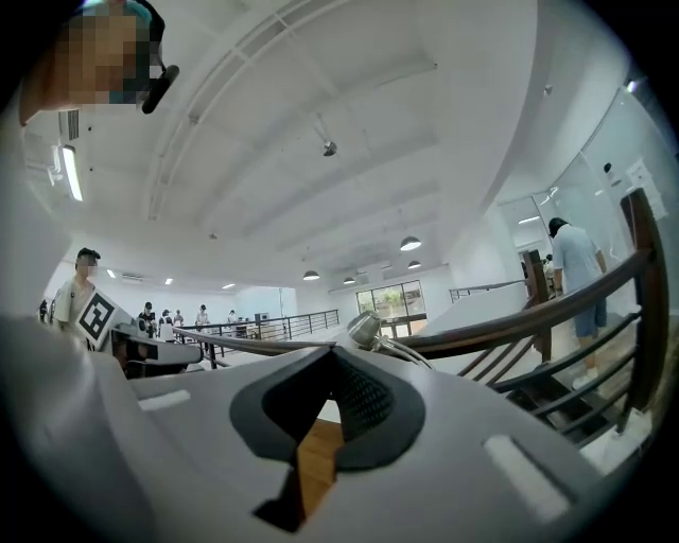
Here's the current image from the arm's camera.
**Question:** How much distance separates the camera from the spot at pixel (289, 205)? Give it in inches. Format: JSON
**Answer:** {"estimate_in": 150.2}

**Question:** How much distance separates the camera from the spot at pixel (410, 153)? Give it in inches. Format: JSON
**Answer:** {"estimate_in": 104.9}

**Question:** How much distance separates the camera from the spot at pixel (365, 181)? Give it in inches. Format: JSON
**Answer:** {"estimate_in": 133.9}

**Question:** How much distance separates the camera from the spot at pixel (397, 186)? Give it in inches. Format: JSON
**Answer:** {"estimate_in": 139.8}

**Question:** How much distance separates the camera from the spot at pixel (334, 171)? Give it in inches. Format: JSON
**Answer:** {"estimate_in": 119.1}

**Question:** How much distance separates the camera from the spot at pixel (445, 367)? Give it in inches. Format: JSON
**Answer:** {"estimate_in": 62.0}

